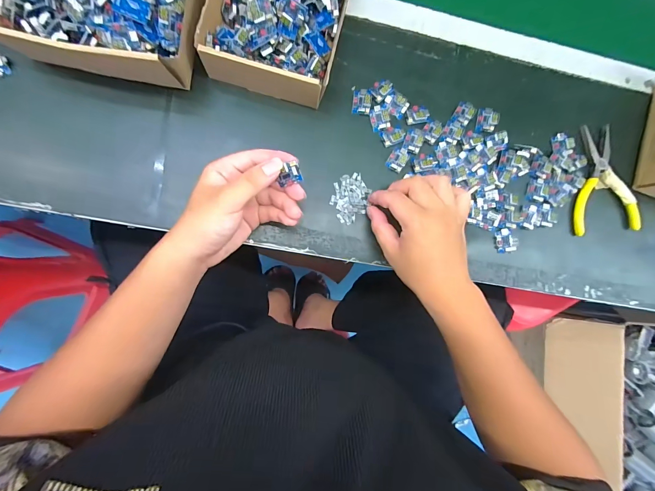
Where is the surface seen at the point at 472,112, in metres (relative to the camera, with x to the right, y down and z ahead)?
(0.185, -0.170, 0.408)

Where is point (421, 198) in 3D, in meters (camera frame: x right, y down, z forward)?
(0.098, -0.049, 0.334)

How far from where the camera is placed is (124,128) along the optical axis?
0.362 meters

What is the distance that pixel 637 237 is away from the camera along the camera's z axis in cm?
45.0

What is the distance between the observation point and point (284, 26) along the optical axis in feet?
1.185

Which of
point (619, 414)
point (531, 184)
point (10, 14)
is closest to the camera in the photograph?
point (10, 14)

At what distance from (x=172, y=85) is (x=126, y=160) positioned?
100 millimetres

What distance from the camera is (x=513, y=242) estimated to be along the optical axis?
0.413 metres

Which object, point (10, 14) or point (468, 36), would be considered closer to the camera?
point (10, 14)

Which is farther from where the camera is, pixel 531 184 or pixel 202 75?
pixel 531 184

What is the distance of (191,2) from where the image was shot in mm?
326

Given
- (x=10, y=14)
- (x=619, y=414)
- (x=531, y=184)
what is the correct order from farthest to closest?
(x=619, y=414) > (x=531, y=184) > (x=10, y=14)

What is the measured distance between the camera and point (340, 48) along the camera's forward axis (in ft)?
1.318

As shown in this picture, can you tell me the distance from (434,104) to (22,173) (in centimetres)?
48.7

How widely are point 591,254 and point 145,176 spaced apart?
1.910 ft

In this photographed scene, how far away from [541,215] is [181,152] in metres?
0.464

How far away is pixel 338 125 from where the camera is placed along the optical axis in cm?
41.2

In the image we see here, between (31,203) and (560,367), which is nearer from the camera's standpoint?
(31,203)

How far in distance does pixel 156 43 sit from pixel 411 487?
455 mm

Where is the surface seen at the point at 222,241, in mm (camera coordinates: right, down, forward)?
(-102, -3, 311)

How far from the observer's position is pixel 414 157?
40.1 cm

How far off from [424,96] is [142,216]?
0.380 m

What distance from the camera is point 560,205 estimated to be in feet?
1.380
